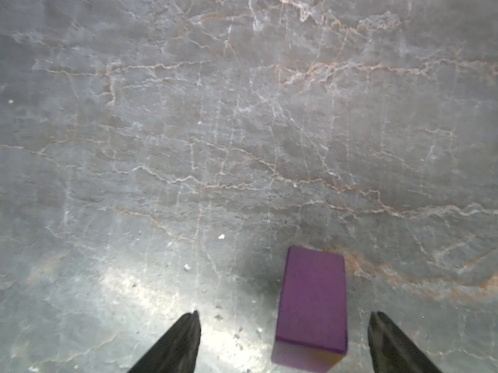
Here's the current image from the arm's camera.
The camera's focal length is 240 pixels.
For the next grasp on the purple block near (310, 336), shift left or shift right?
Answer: right
